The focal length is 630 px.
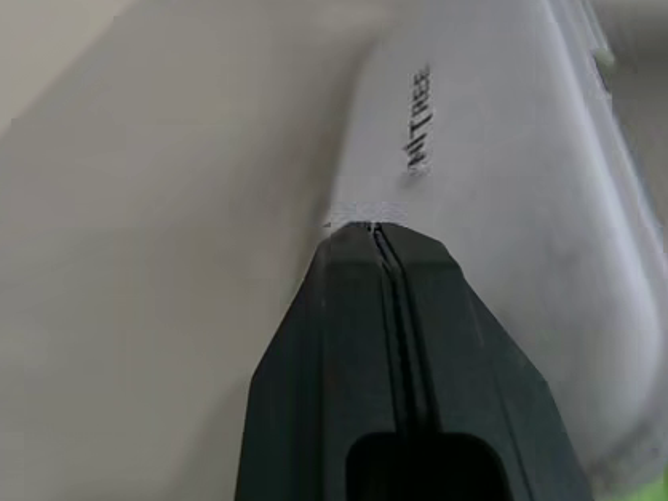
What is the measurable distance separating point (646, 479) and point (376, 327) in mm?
42

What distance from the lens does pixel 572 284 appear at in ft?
0.299

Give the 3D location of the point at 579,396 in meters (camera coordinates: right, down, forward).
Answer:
(0.032, 0.019, 0.084)

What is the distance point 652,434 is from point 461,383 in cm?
3.0

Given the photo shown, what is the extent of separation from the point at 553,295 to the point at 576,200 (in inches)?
0.65

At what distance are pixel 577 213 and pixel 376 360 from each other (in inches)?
1.97

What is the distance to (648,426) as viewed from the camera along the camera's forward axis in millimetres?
76

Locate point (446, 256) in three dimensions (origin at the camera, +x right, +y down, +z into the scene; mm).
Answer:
(14, 1, 78)

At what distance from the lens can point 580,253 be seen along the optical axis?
0.093 meters

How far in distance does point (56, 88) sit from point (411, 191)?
0.270m

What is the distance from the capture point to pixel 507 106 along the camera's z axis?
12.7 centimetres

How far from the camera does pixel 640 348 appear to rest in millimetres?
79

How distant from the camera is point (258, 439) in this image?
63mm

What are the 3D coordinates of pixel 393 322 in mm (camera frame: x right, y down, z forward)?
(6, 8, 69)

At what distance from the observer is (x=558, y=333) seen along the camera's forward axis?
0.090m

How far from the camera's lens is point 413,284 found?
7.3 centimetres

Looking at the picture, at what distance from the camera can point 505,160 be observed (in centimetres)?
11.8

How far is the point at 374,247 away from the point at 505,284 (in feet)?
0.102
